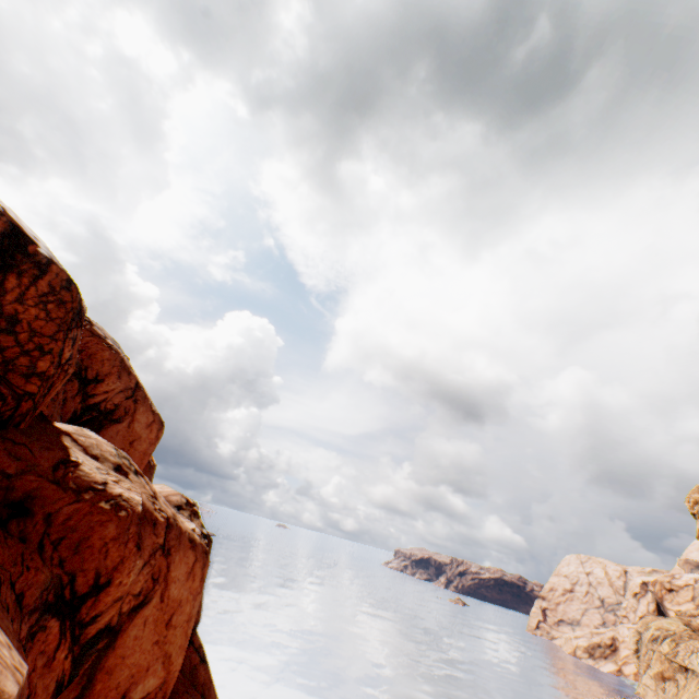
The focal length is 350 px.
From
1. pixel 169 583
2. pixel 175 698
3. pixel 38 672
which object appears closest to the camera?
pixel 38 672

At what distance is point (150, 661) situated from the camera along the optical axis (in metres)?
16.4

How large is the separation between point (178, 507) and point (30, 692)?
24.6m

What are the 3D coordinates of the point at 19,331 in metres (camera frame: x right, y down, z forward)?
(-11.07, -0.60, 11.71)

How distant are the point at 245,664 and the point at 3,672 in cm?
5043

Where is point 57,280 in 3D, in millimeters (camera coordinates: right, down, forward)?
(-10724, -2546, 12828)

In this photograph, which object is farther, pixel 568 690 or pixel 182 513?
pixel 568 690

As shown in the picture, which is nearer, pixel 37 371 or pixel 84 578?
pixel 84 578

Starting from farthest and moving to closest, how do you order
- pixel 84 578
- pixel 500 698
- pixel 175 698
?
pixel 500 698 → pixel 175 698 → pixel 84 578

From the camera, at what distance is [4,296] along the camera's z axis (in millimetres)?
11188

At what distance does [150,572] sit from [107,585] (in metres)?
3.51

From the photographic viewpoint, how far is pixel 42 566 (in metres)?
10.3

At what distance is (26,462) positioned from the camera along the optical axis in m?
11.4

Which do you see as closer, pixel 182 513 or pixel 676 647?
pixel 182 513

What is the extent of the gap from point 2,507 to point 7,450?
1781 millimetres

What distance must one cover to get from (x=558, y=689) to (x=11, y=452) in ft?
298

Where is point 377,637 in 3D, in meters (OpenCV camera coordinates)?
(5.20, 53.78, 65.31)

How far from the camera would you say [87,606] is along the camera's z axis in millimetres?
11531

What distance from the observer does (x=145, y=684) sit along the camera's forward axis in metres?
16.1

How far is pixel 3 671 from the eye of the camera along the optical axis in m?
3.91

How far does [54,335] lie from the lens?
42.1ft

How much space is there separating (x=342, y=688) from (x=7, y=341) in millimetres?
51223
